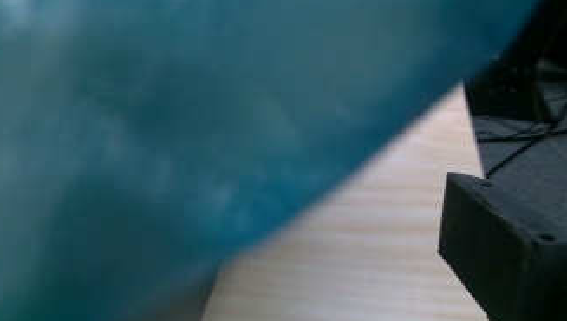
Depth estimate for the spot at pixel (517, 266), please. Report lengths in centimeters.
6.2
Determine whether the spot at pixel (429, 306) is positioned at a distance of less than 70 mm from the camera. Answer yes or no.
No
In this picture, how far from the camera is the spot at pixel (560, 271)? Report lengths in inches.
2.3
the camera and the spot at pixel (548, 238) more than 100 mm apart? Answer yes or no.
No
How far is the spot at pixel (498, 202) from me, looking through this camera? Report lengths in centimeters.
7.3
